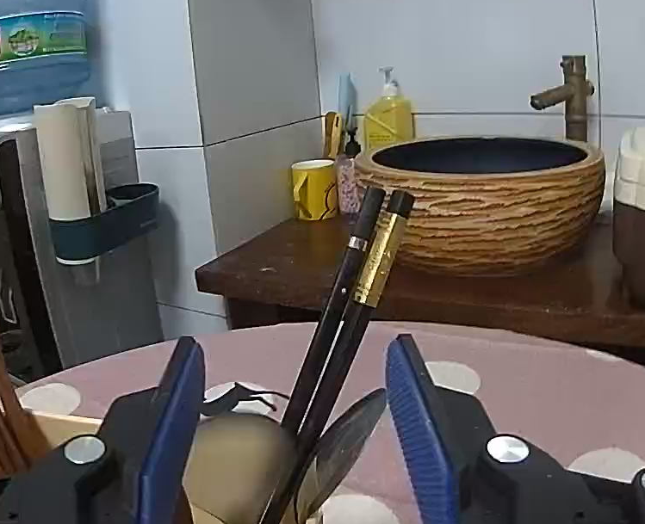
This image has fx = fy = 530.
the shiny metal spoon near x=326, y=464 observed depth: 157 mm
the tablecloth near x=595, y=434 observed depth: 370 mm
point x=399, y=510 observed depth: 331 mm
